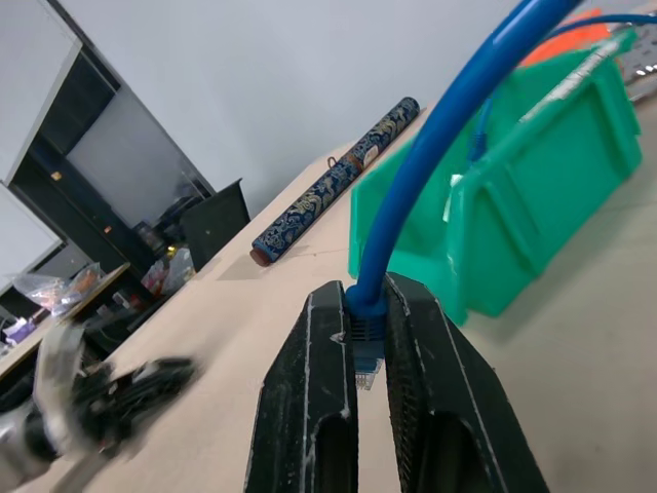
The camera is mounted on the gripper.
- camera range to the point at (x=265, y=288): 46.4 cm
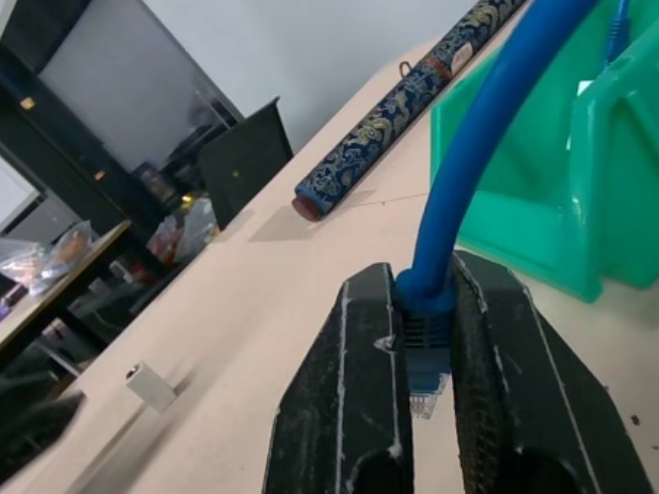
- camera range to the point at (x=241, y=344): 42.3 cm
